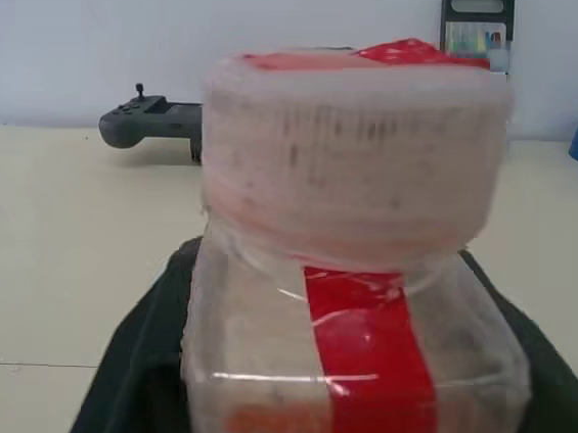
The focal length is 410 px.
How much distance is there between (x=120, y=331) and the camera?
6.7 cm

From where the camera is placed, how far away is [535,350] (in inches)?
2.76

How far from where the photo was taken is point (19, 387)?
0.19 metres

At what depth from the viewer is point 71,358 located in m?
0.20

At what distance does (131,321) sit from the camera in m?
0.07

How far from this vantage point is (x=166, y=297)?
6.8 cm

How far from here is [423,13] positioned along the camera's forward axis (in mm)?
491

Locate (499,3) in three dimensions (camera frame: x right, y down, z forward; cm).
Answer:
(25.0, -25.4, 47.8)

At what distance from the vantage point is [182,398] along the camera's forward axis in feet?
0.20

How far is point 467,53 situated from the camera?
0.47 meters

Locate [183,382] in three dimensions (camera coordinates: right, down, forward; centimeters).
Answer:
(-1.6, 2.5, 6.0)
